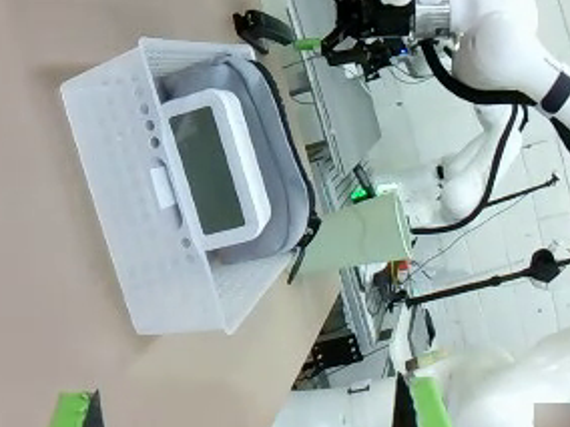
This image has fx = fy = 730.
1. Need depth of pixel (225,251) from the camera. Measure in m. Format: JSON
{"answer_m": 0.674}
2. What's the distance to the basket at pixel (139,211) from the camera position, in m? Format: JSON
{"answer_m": 0.494}
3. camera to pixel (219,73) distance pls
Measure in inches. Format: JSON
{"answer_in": 26.0}
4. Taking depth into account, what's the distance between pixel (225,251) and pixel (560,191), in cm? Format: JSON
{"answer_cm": 264.7}
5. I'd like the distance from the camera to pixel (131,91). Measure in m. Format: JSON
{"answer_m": 0.476}
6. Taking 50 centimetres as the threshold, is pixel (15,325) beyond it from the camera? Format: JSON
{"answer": false}
